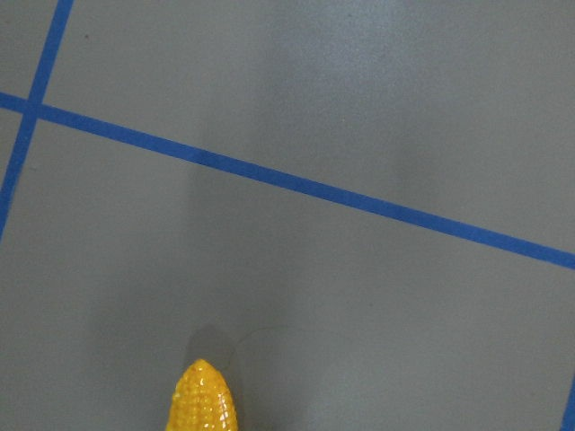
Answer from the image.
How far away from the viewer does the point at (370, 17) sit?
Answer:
Looks like 27.7 cm.
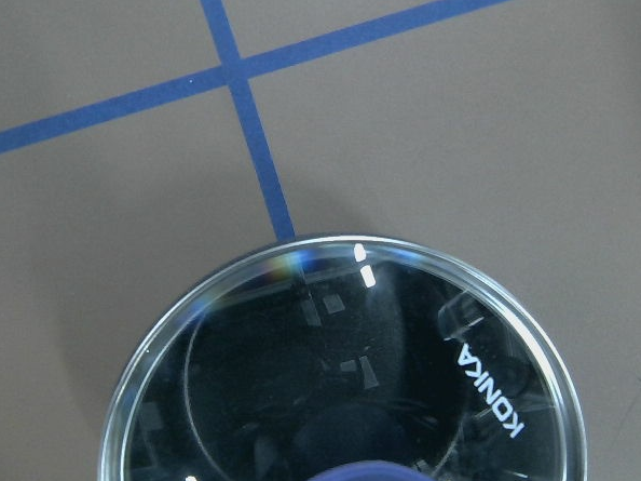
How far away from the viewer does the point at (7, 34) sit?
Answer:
Looks like 24.5 cm.
